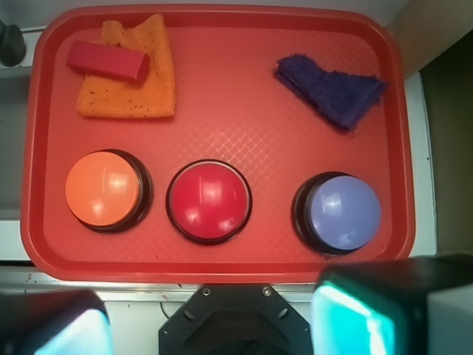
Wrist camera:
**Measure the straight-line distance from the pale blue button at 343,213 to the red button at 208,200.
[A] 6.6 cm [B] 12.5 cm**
B

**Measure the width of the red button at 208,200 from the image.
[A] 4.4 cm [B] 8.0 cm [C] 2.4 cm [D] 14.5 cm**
B

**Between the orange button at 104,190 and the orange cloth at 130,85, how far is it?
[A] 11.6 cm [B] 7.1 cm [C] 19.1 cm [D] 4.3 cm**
A

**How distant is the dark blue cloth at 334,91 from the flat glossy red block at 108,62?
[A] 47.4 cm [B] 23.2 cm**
B

